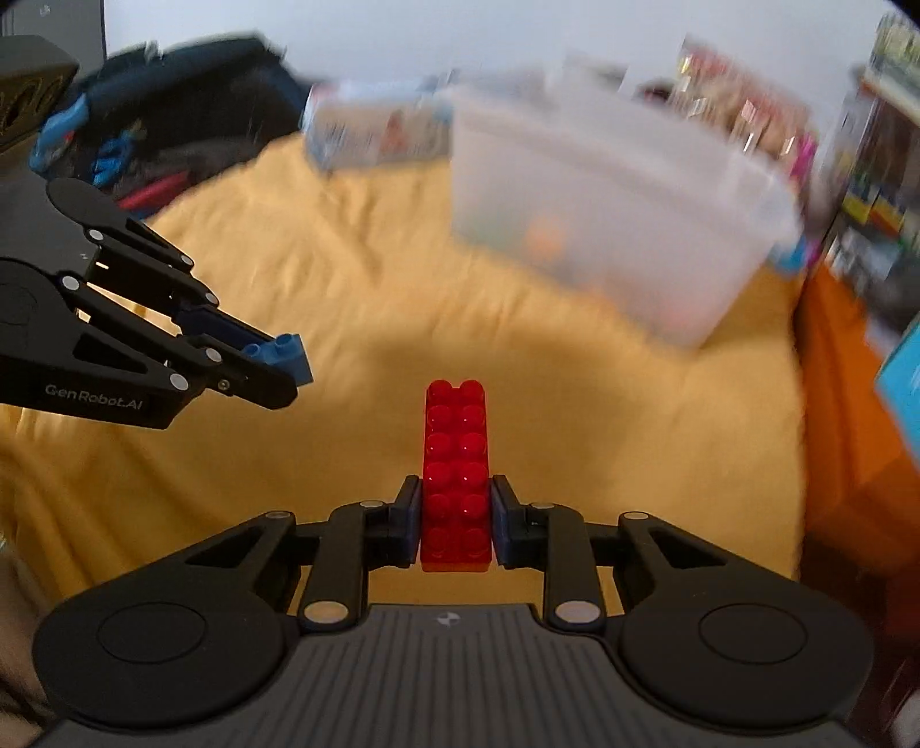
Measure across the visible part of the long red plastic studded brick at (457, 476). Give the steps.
True size ≈ 1.9 cm
Endpoints: (423, 476), (488, 476)
Apparent size = 488 - 423 = 65 px
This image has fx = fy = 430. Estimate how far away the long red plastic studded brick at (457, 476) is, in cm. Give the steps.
Distance = focal length · true size / apparent size = 430 · 1.9 / 65 = 12.6 cm
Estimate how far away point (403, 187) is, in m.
0.399
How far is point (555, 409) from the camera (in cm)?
25.2
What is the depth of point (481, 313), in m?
0.302
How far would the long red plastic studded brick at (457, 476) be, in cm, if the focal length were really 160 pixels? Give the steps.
Distance = focal length · true size / apparent size = 160 · 1.9 / 65 = 4.7 cm
